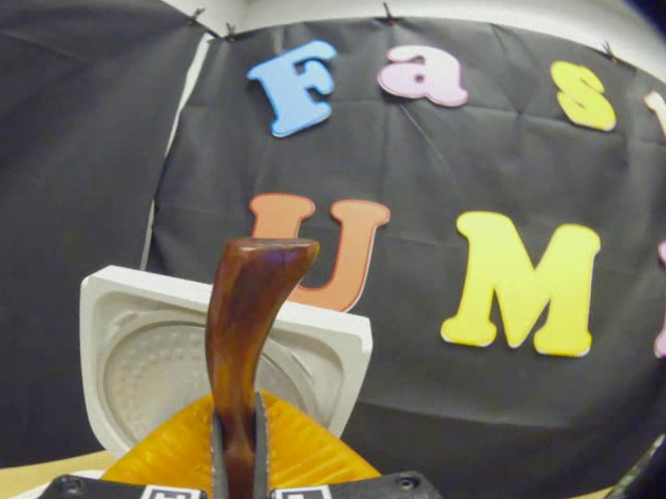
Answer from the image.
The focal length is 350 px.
depth from camera for the cooker lid at pixel 141,371
(a) 39.7 centimetres (b) 80.8 centimetres (c) 19.5 centimetres (d) 9.6 centimetres
Answer: (c)
Tell me the distance between the camera and the surface at 408,118.
(a) 37.2 centimetres (b) 73.4 centimetres
Answer: (b)
From the camera, how far is the surface at 167,357?
(a) 2.0 centimetres (b) 9.1 centimetres (c) 19.2 centimetres (d) 4.3 centimetres
Answer: (c)
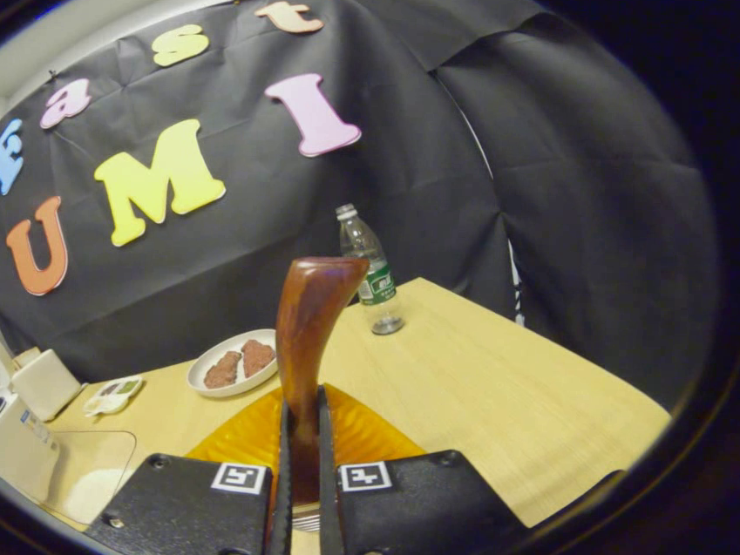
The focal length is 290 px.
depth from camera for the surface at 206,127
(a) 53.6 centimetres (b) 109.0 centimetres
Answer: (a)
Tell me the distance between the camera and the surface at 397,267.
(a) 148.6 centimetres (b) 210.4 centimetres (c) 74.2 centimetres (d) 105.0 centimetres
Answer: (c)
From the camera, how far is the wooden spoon at pixel 307,325?
(a) 9.1 centimetres (b) 5.6 centimetres
Answer: (a)
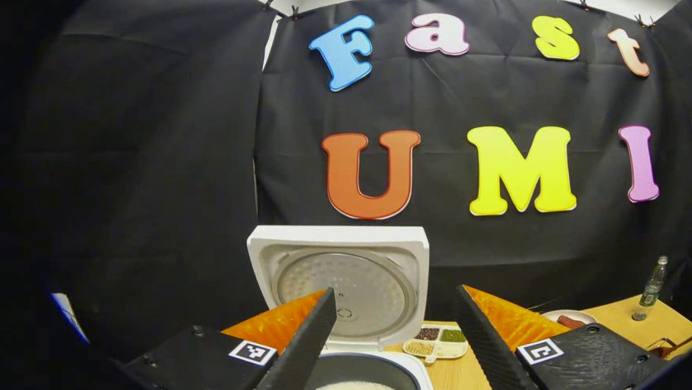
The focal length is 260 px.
depth from camera for the surface at 251,166
(a) 85.6 centimetres (b) 131.5 centimetres (c) 55.7 centimetres
Answer: (a)
Tell me the distance between the camera and the surface at 578,51.
(a) 46.3 centimetres (b) 26.7 centimetres
Answer: (a)
From the camera, how far is the surface at 209,79?
(a) 40.1 centimetres (b) 23.7 centimetres (c) 68.1 centimetres (d) 115.4 centimetres
Answer: (c)
